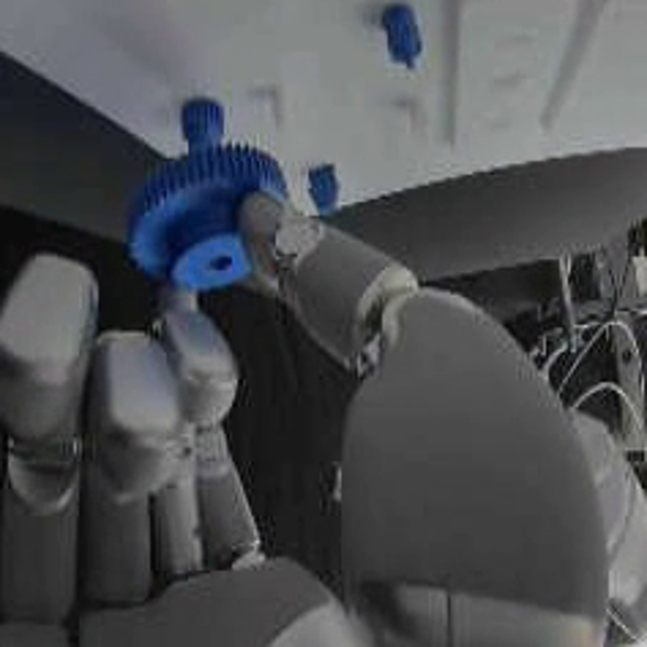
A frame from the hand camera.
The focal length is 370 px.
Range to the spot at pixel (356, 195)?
It's 29.4 cm away.
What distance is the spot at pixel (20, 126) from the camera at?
Approximately 13.7 cm.
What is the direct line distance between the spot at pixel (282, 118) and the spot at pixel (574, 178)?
Roughly 29.2 cm in a straight line.
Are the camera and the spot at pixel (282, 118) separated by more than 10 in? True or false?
False.
